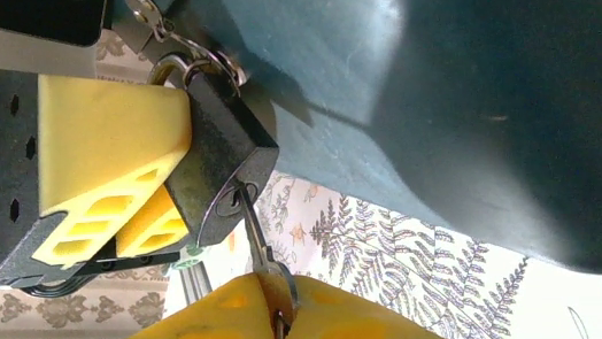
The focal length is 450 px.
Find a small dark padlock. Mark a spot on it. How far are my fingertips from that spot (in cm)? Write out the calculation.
Where the fingertips would meet: at (275, 301), depth ~ 9.3 cm
Small dark padlock: at (232, 154), depth ~ 9.5 cm
Ahead = object depth - fingertip depth = 9.5 - 9.3 = 0.2 cm
Right of the fingertips ~ -0.9 cm
Down from the fingertips ~ -3.1 cm
Straight-line distance = sqrt(ahead**2 + right**2 + down**2) = sqrt(0.2**2 + (-0.9)**2 + (-3.1)**2) = 3.2 cm
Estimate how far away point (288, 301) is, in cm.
7.8
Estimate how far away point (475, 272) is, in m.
0.166
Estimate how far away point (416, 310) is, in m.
0.191
